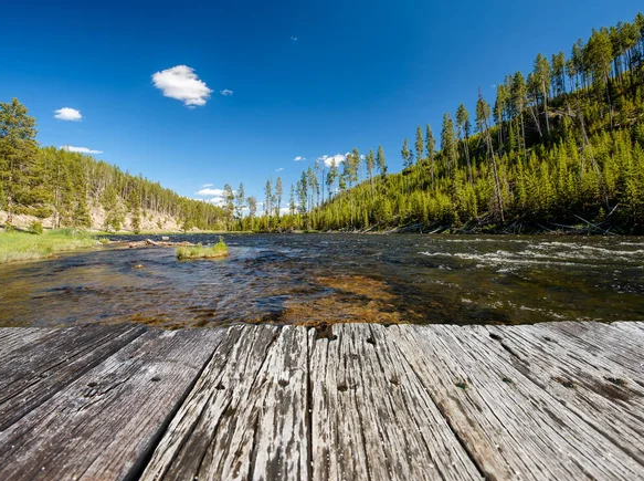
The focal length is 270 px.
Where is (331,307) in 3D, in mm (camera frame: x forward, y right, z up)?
(6690, 249, -1684)

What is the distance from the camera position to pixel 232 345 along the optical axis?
198 centimetres

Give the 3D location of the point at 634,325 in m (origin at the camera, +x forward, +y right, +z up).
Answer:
(2.31, 2.69, -0.73)

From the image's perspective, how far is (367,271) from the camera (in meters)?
11.8

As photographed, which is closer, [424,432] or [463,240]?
[424,432]

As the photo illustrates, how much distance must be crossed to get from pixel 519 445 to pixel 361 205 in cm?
7517

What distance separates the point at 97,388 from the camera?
1.44m

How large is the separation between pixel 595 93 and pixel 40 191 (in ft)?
356

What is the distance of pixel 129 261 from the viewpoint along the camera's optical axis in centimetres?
1603

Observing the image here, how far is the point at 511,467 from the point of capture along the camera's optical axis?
3.22ft

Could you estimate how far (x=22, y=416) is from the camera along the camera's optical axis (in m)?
1.21

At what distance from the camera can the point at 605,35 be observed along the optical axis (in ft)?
185

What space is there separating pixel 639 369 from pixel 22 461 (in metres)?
3.10

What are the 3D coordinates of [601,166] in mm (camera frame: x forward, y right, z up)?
(36012, 37614, 9951)

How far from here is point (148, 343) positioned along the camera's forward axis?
6.65 ft

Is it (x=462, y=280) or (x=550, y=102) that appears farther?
(x=550, y=102)

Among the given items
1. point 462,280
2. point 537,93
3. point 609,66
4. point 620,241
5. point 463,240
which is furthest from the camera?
point 537,93

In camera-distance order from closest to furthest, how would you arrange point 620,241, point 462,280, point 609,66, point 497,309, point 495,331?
point 495,331 → point 497,309 → point 462,280 → point 620,241 → point 609,66

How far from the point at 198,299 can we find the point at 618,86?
9602 centimetres

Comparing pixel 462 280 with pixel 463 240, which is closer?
pixel 462 280

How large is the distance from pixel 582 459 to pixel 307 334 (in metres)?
1.55

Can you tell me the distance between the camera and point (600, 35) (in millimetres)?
55077

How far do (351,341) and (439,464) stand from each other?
1060 millimetres
